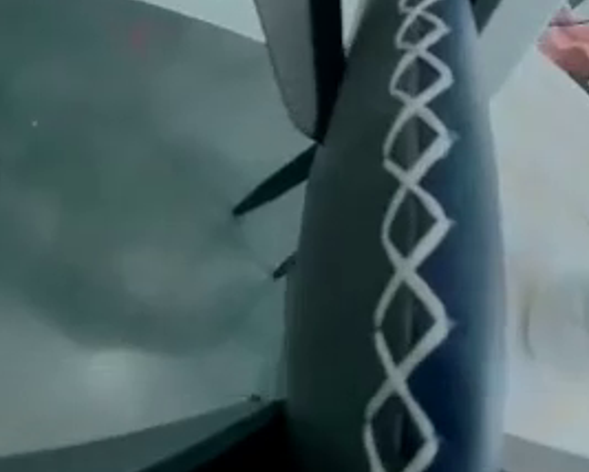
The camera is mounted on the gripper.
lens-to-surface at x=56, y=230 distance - 768 mm
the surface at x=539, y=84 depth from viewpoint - 251 mm
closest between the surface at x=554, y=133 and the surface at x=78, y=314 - the surface at x=554, y=133
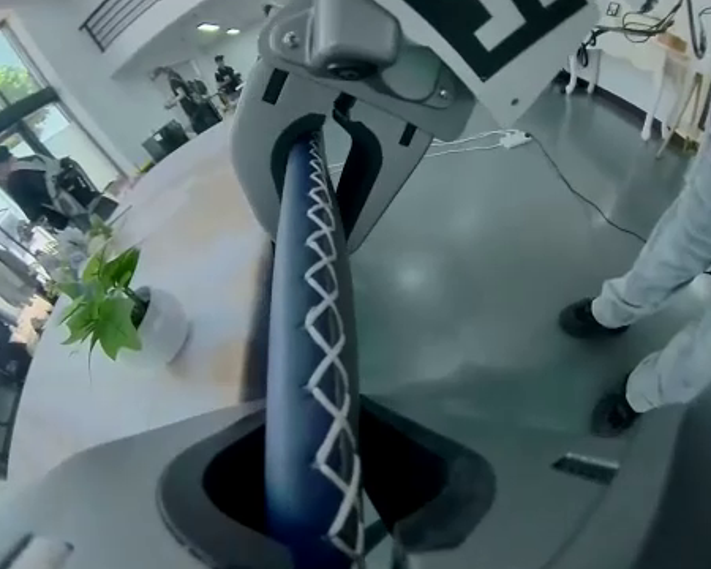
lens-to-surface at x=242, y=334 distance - 155 mm
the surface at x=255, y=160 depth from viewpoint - 103 mm
